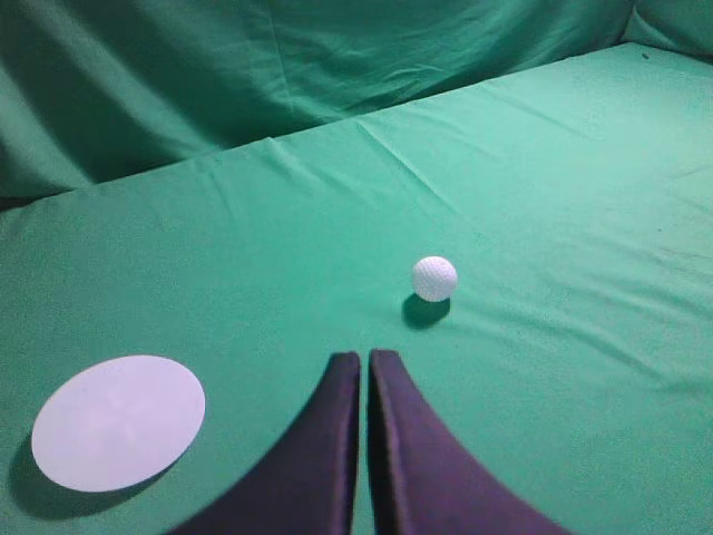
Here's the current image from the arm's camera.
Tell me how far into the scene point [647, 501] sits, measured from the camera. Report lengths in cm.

Approximately 33.5 centimetres.

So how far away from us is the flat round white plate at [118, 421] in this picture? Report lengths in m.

Approximately 0.408 metres.

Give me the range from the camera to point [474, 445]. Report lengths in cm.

Approximately 37.5 centimetres.

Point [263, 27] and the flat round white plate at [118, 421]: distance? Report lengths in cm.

Approximately 54.0 centimetres.

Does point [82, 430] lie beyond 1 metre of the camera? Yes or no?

No.

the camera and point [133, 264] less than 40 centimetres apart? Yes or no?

No.

